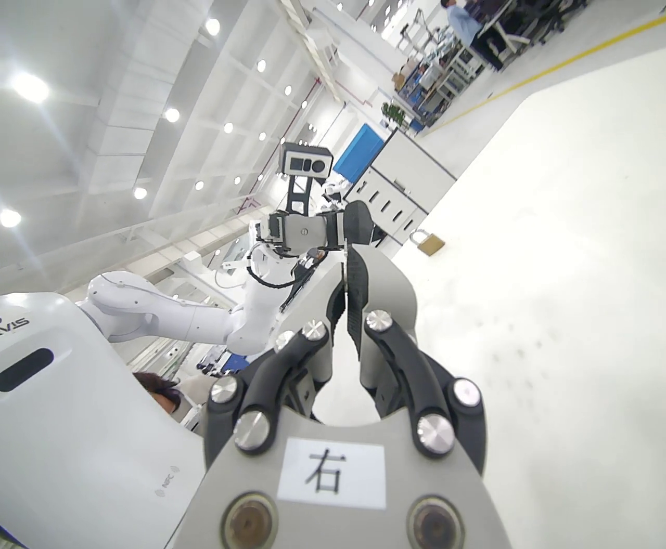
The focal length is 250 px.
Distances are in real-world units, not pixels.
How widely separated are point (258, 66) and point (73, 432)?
5519 mm

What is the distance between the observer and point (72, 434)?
27.6 cm

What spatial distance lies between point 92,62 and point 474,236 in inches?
149.82

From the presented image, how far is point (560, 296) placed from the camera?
8.20 inches

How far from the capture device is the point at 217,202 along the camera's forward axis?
19.312ft

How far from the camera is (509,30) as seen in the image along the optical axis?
277.1cm

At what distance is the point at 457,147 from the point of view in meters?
2.949

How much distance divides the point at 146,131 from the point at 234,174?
261.1 centimetres

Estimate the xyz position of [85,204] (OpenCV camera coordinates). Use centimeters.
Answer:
(-331.1, -68.1, 323.0)

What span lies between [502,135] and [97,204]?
15.273 ft

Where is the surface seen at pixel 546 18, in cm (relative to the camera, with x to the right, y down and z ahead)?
(238.6, -255.6, 238.7)

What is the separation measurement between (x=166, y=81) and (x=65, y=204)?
204.3cm

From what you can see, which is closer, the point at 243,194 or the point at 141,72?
the point at 141,72

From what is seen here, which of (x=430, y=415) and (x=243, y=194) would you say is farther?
(x=243, y=194)

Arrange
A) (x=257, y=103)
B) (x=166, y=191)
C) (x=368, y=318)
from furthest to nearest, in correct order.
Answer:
(x=257, y=103) → (x=166, y=191) → (x=368, y=318)

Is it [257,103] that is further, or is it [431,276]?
[257,103]

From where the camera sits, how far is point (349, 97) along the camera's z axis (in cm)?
573.5

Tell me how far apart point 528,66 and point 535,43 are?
23.18 inches

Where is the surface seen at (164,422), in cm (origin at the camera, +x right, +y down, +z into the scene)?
(-25.9, 26.8, 37.2)

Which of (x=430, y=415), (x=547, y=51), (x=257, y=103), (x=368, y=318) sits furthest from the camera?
(x=257, y=103)

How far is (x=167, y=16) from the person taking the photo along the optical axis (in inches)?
100.91

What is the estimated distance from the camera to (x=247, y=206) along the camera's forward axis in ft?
22.073

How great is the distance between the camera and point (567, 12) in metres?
2.227
